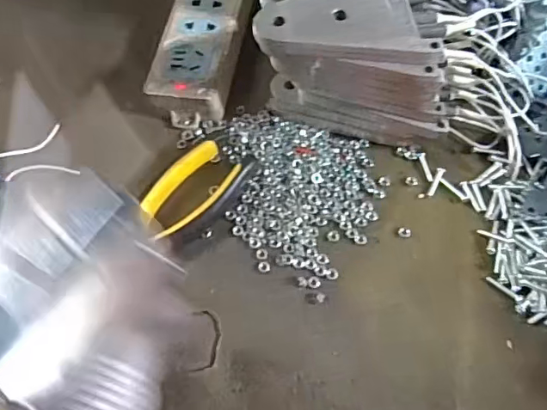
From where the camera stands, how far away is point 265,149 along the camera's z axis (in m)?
0.348

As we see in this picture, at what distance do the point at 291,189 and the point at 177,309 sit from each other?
0.124 m

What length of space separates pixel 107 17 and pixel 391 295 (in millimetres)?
323

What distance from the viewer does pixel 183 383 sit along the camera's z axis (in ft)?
0.968

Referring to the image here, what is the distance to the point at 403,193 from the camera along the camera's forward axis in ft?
1.093

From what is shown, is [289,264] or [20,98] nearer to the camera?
[289,264]

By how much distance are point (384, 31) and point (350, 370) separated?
0.645ft

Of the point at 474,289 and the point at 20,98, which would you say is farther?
the point at 20,98

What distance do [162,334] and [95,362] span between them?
51mm

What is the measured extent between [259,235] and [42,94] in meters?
0.191

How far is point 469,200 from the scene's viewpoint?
32.4 cm

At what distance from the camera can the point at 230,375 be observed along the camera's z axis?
0.296 metres

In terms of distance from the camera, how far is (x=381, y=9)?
27.5 cm

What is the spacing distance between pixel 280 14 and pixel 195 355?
0.675 ft

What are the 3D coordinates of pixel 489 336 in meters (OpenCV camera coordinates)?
(0.127, 0.076, 0.291)

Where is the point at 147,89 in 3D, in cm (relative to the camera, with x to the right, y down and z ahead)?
(-8.8, -8.2, 34.3)

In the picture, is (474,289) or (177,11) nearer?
(474,289)

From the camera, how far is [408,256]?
31.4cm

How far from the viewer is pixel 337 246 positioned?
0.320 meters

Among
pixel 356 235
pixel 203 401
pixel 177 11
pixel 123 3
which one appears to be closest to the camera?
pixel 203 401

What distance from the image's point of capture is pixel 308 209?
330mm

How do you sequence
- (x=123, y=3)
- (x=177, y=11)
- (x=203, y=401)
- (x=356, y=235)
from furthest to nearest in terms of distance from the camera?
(x=123, y=3) → (x=177, y=11) → (x=356, y=235) → (x=203, y=401)

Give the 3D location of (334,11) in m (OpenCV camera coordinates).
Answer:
(0.036, -0.114, 0.275)
